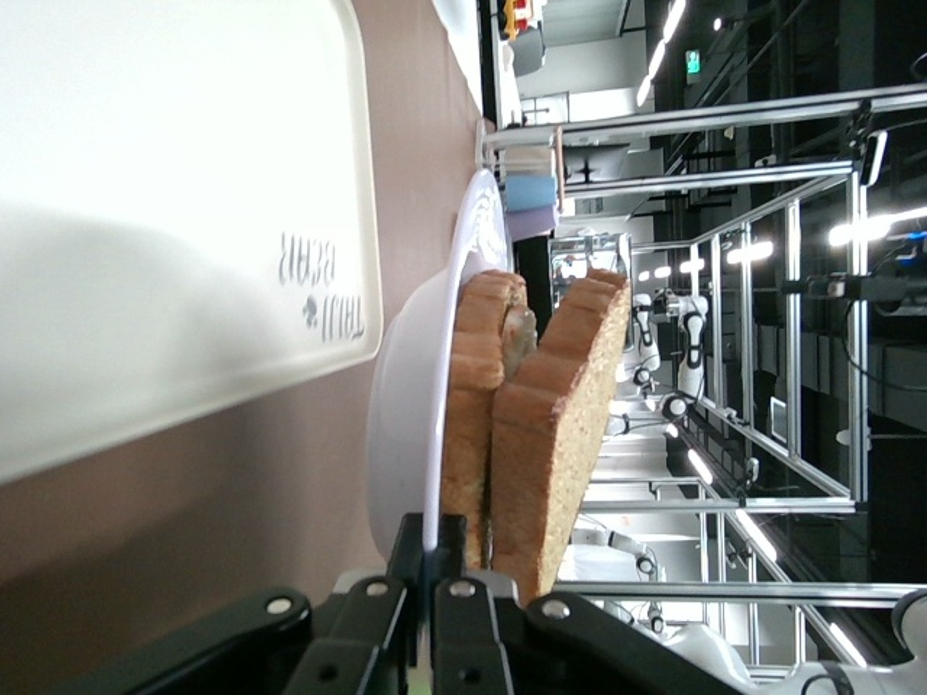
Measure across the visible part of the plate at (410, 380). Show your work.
True size ≈ 13.3 cm
Edges: (380, 552), (484, 169)
Size in pixels = √((484 − 380)² + (552 − 169)²) = 397 px
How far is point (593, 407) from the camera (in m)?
0.20
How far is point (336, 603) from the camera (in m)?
0.12
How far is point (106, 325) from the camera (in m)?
0.19
